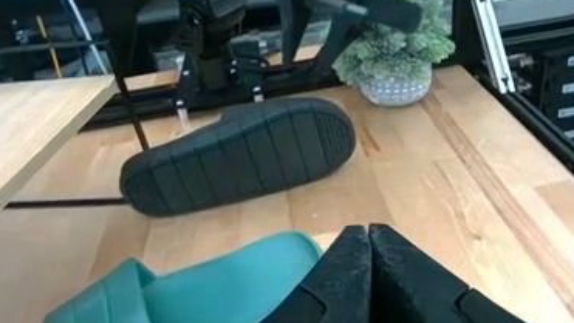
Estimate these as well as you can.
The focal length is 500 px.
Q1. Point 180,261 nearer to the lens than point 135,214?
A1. Yes

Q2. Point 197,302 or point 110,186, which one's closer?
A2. point 197,302

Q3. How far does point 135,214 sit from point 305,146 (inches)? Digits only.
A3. 7.8

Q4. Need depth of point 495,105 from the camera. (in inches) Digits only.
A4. 24.3

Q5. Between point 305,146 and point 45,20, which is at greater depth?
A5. point 45,20

